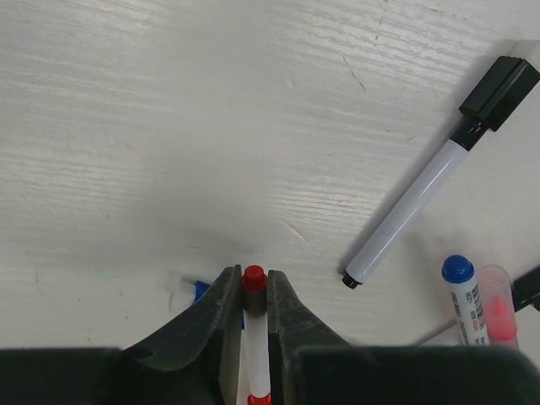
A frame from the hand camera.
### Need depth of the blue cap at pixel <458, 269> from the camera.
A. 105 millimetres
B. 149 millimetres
B

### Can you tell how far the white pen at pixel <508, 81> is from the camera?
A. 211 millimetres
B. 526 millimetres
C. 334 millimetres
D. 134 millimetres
D

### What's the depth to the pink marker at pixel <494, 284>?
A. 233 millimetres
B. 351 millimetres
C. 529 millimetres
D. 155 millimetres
D

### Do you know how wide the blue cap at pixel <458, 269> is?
11 millimetres

